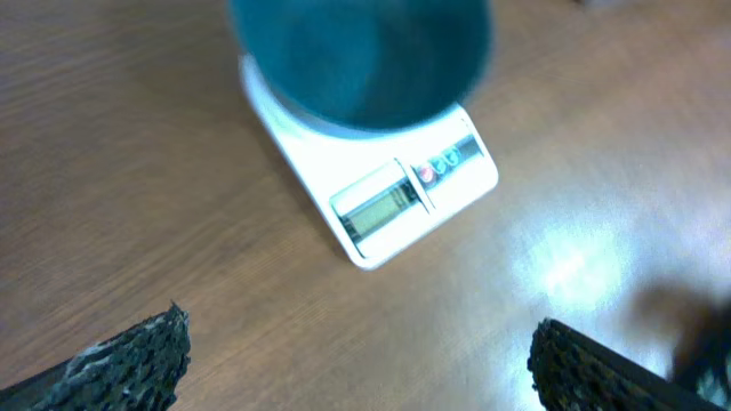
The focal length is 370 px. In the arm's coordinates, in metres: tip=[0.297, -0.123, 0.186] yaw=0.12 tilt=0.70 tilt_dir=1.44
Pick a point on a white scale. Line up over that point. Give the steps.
White scale: pixel (390, 182)
Spot straight below the gripper: (312, 304)
Offset right in the image ~ 0.057 m
Offset up in the image ~ 0.095 m
Image right, in the arm's axes = (cos(yaw), sin(yaw)) = (cos(0.12), sin(0.12)) = (0.993, 0.120)
Image up, in the arm's axes = (-sin(yaw), cos(yaw)) = (-0.120, 0.993)
Move = offset right * image right + offset up * image up = 0.057 * (0.993, 0.120) + 0.095 * (-0.120, 0.993) = (0.045, 0.101) m
Goal = tip + move = (0.297, -0.123) + (0.045, 0.101) = (0.342, -0.022) m
Distance to move = sqrt(0.045**2 + 0.101**2) = 0.111 m
Lined up already (within 0.02 m)? 0.111 >= 0.02, so no
